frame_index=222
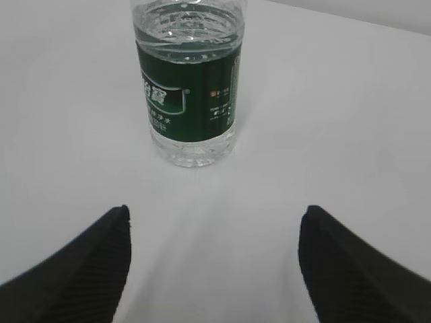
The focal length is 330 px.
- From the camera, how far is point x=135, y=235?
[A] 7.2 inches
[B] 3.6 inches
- [A] 7.2 inches
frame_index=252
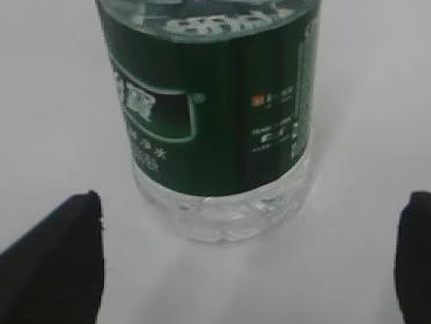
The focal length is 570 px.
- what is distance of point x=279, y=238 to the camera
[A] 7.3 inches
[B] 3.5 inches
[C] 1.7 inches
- [A] 7.3 inches
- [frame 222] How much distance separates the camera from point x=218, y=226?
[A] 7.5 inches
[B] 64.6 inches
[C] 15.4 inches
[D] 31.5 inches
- [A] 7.5 inches
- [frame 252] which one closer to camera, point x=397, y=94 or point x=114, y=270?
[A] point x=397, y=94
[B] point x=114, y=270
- [B] point x=114, y=270
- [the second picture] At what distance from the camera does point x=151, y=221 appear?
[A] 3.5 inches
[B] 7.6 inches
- [B] 7.6 inches
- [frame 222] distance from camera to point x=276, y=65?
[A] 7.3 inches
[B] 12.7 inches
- [B] 12.7 inches
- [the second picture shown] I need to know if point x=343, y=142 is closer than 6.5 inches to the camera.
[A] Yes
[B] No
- [B] No
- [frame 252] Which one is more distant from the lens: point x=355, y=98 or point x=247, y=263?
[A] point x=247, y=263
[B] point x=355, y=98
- [B] point x=355, y=98
